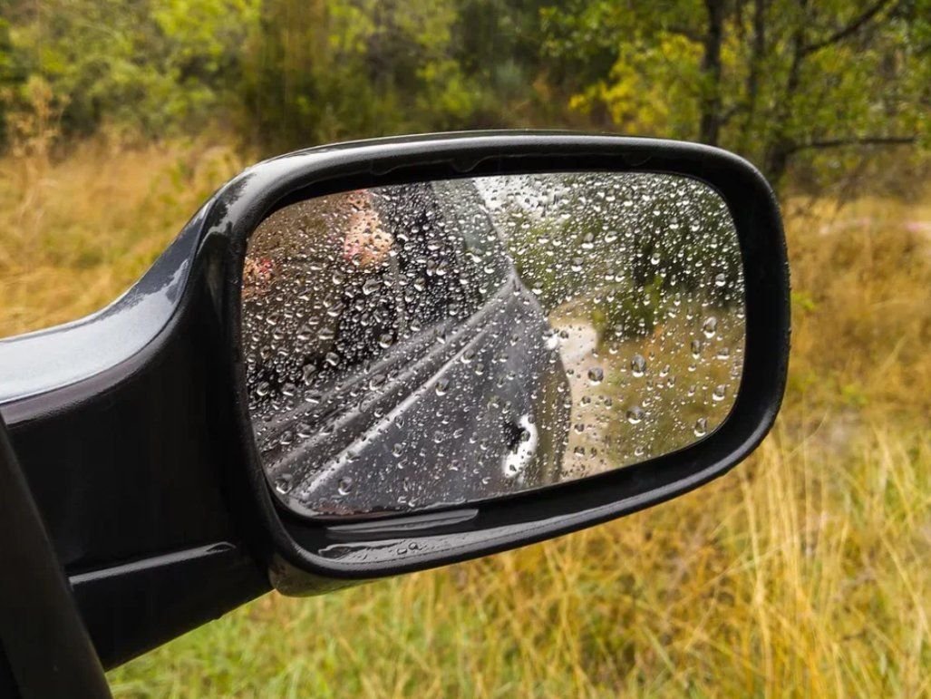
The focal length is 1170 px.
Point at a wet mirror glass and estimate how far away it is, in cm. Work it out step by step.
Position in the image: (488, 337)
Edges: (246, 378), (741, 292)
Apparent size = √((741 − 246)² + (378 − 292)²) = 502 px
Physical size ≈ 17.0 cm
Distance from the camera = focal length × physical size / apparent size = 1170 × 17.0 / 502 = 39.6 cm
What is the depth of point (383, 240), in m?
0.359
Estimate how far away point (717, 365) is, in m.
0.446
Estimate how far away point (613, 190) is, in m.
0.426
